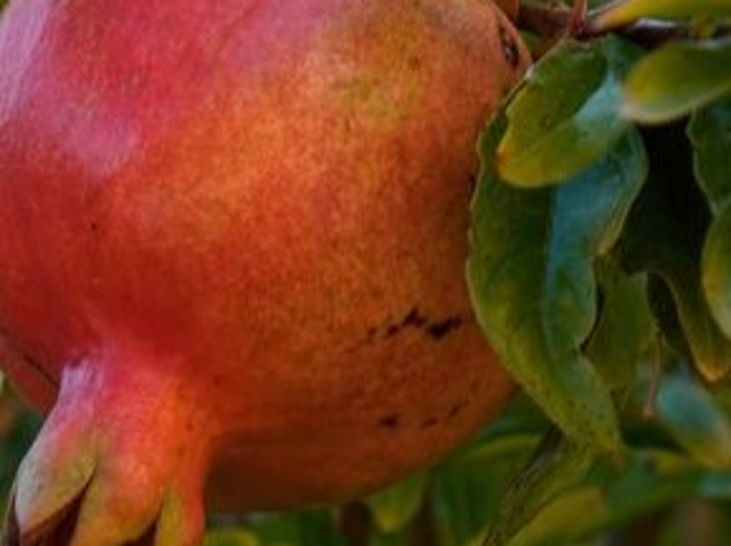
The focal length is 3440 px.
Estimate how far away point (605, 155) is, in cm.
49.6
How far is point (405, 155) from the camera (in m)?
0.475
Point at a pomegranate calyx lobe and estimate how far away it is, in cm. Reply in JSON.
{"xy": [112, 491], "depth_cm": 47.6}
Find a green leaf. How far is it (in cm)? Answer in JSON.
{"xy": [550, 281], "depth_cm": 48.9}
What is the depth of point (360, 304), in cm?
47.0
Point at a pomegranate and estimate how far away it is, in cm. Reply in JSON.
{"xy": [226, 223], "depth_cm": 46.6}
